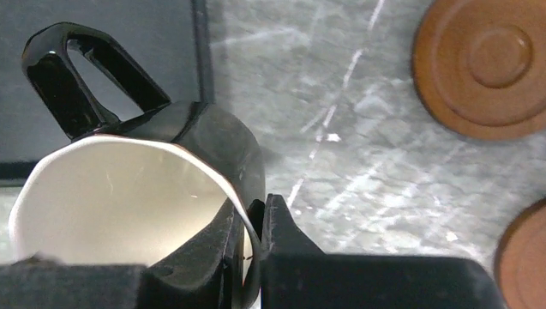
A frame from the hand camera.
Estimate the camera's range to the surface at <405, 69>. The surface at <405, 69> sits about 0.251 m away.
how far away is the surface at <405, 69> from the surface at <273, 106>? They're about 0.093 m apart.
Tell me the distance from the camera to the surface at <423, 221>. The camera is 0.268 m from the surface at <423, 221>.
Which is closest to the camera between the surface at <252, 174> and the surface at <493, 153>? Closer: the surface at <252, 174>
